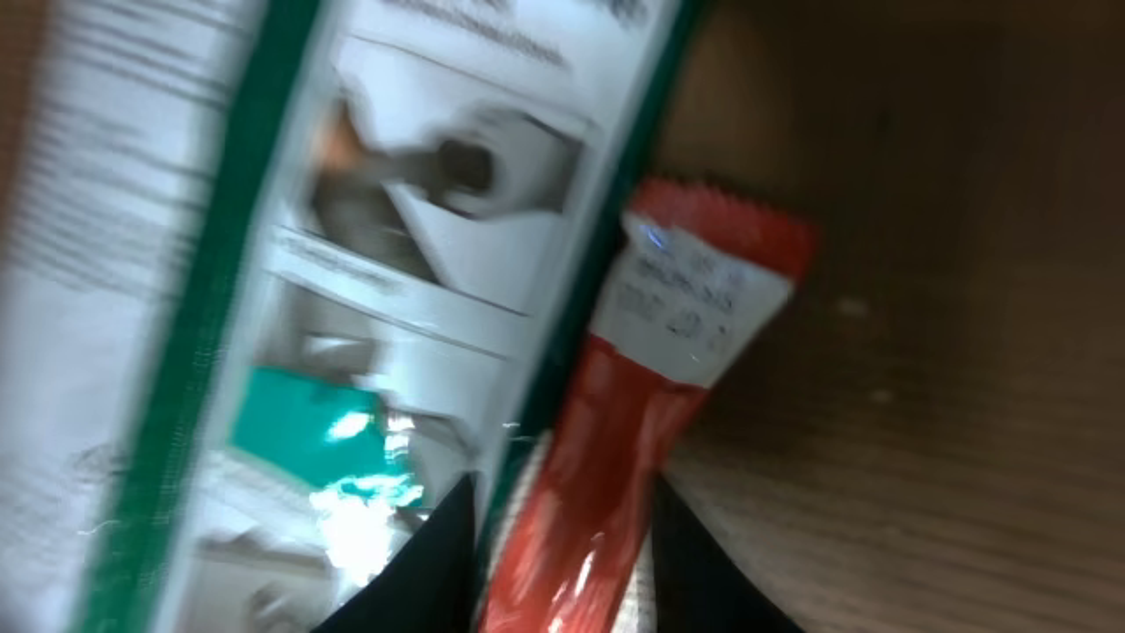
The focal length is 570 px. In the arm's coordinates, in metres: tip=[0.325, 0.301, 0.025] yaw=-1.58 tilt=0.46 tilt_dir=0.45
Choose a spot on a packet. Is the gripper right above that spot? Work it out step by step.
Packet: at (709, 269)
Going straight down, the gripper lands at: (573, 494)
Gap right in the image ≈ 0.025 m
Gap up in the image ≈ 0.042 m
Image right, in the arm's axes = (cos(yaw), sin(yaw)) = (cos(-1.58), sin(-1.58)) = (-0.009, -1.000)
Image up, in the arm's axes = (-sin(yaw), cos(yaw)) = (1.000, -0.009)
Move = gap right · image right + gap up · image up = 0.025 · (-0.009, -1.000) + 0.042 · (1.000, -0.009) = (0.042, -0.025) m
Goal = tip + move = (0.325, 0.301) + (0.042, -0.025) = (0.367, 0.276) m
Length of the move = √(0.042² + (-0.025)²) = 0.049 m
Lined up (within 0.02 m)? 0.049 ≥ 0.02, so no
